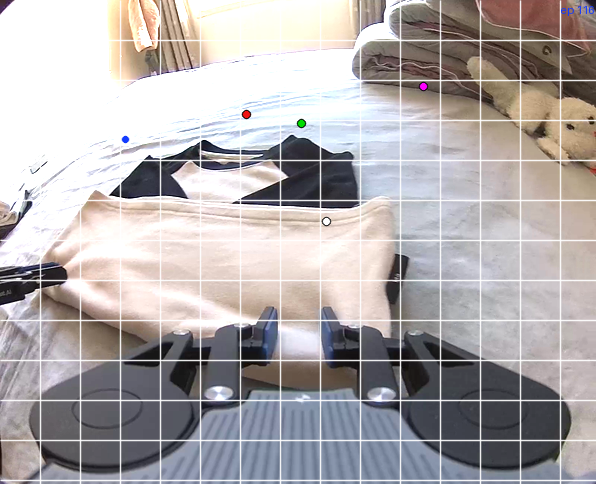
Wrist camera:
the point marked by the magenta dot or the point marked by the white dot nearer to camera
point marked by the white dot
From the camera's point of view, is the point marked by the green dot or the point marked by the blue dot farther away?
point marked by the blue dot
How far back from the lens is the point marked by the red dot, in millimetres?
485
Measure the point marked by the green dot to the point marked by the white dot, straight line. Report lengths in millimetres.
273
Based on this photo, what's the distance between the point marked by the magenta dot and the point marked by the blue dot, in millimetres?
730
